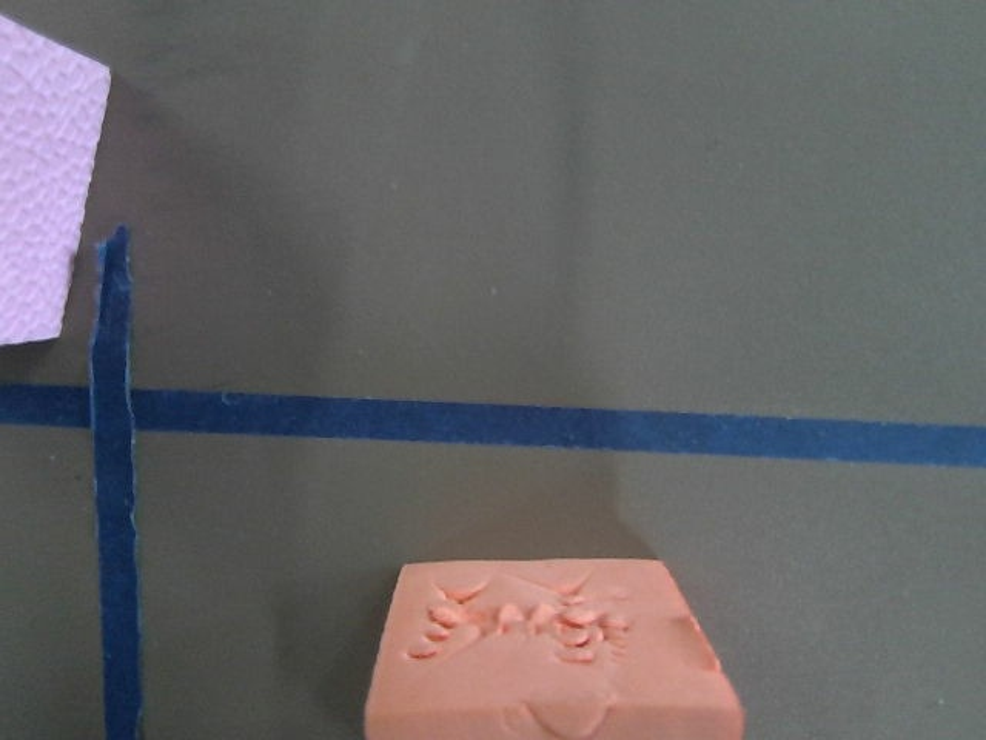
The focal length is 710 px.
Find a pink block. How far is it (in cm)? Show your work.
Location: (53, 88)
Opposite edges: (54, 43), (54, 336)
Apparent span = 336 − 43 = 293 px
Physical span ≈ 6.1 cm
Distance from the camera = focal length × physical span / apparent span = 710 × 6.1 / 293 = 14.8 cm
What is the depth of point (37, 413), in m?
0.16
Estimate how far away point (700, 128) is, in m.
0.16
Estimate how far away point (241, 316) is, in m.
0.16
